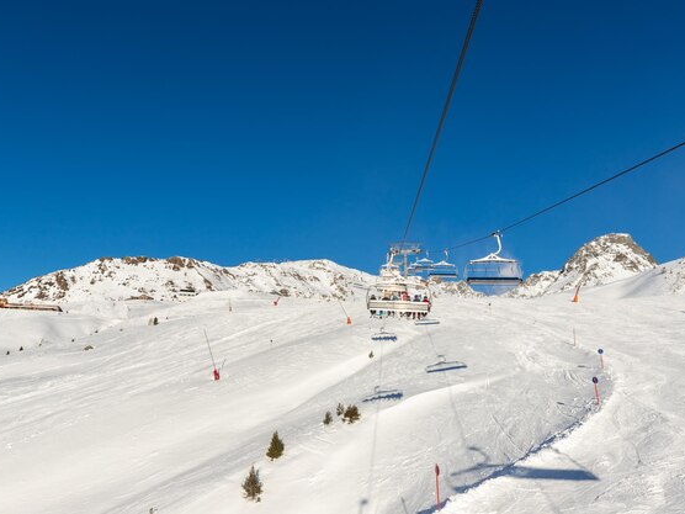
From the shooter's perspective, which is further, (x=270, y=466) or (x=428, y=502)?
(x=270, y=466)

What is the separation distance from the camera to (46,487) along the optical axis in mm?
13951

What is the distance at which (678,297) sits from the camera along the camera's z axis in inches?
1370

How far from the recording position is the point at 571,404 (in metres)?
13.7

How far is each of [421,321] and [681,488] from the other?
2530 centimetres

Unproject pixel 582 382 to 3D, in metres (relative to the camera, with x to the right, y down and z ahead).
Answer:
(8.34, 4.40, 16.33)

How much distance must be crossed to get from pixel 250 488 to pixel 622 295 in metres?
71.9

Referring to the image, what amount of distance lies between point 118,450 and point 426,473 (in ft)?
38.2

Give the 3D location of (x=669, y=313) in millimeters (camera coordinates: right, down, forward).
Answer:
(19739, 3456, 28477)

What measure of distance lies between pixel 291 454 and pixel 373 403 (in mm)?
4468

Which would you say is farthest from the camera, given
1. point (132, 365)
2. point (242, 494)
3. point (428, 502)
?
point (132, 365)

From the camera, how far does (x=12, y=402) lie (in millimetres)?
23426

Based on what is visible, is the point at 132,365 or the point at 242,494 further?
the point at 132,365

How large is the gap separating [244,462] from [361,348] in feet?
46.8

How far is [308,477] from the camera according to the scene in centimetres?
1101

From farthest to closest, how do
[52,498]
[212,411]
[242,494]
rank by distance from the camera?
[212,411] > [52,498] > [242,494]

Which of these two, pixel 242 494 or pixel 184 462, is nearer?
pixel 242 494

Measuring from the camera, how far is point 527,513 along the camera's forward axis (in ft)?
24.5

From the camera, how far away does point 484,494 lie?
818 centimetres

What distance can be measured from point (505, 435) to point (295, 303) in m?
42.1

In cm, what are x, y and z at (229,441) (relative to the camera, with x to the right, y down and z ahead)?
(-382, 627, 1549)

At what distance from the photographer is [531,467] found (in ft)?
30.0

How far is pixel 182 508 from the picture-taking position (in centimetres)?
1029
